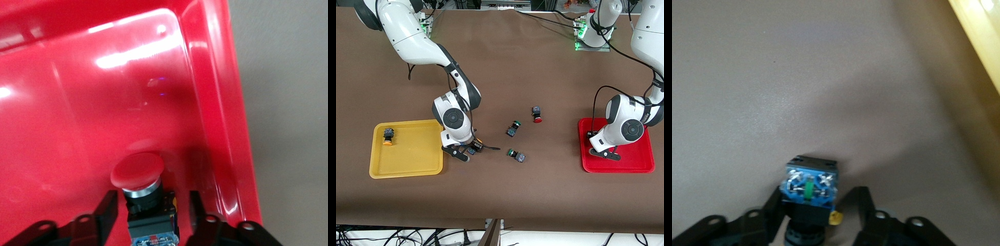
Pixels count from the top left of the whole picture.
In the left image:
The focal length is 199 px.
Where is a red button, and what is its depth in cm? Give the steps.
Position in the image: (137, 173)
Opposite edges: (110, 178), (164, 166)
Span in the image = √((164 - 110)² + (178 - 166)²) = 55 px
Physical span ≈ 4.0 cm
Distance from the camera = focal length × physical span / span in the image = 199 × 4.0 / 55 = 14.5 cm
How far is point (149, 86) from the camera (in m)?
0.142
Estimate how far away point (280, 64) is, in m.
0.137
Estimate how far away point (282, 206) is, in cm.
16.8
